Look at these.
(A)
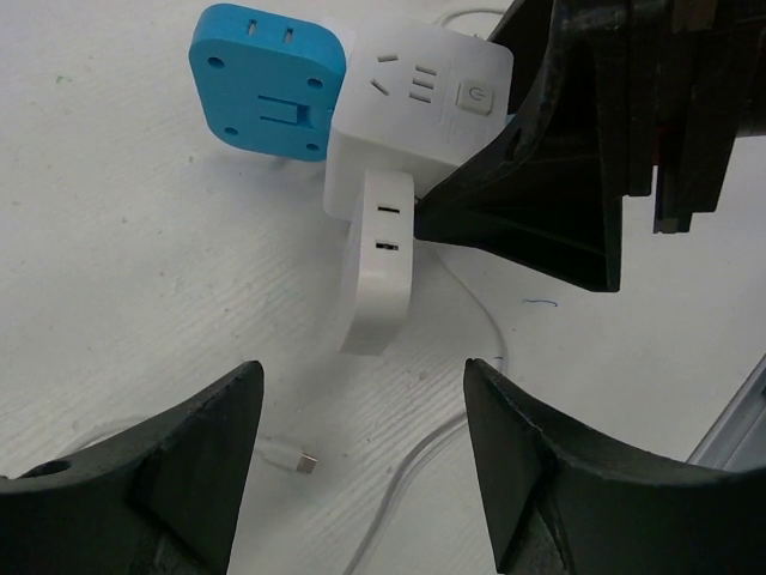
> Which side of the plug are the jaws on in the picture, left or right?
Right
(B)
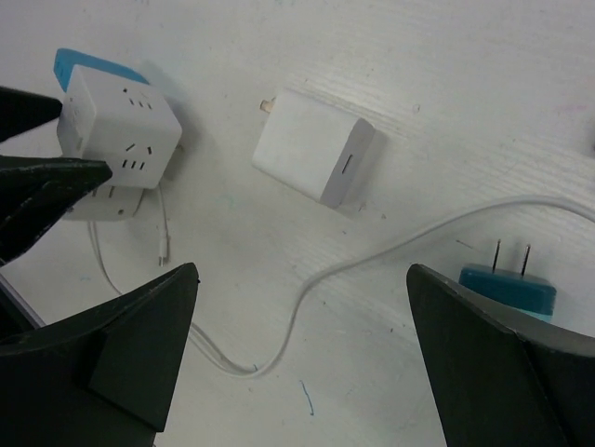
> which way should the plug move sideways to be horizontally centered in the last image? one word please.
Left
